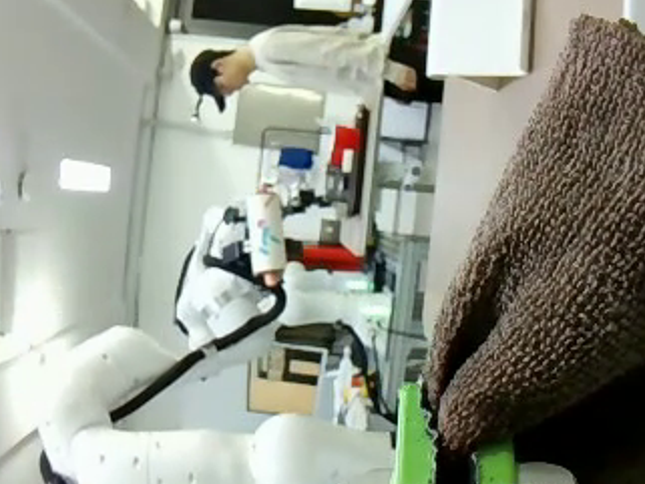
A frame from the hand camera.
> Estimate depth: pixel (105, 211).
~198.4 inches
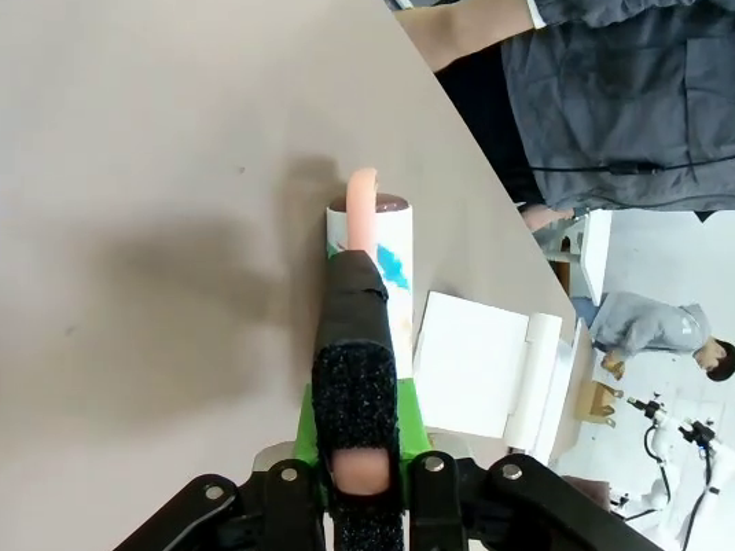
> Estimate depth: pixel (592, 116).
~22.2 inches
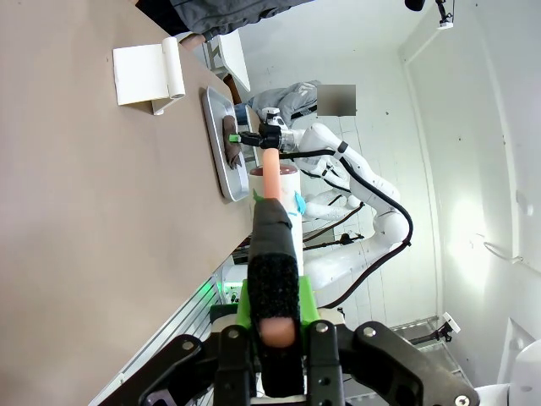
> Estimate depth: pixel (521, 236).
~74.0 inches
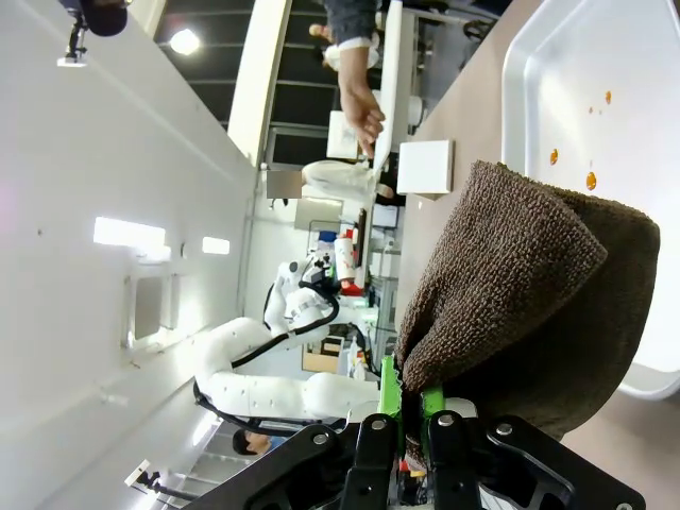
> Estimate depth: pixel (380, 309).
~93.4 inches
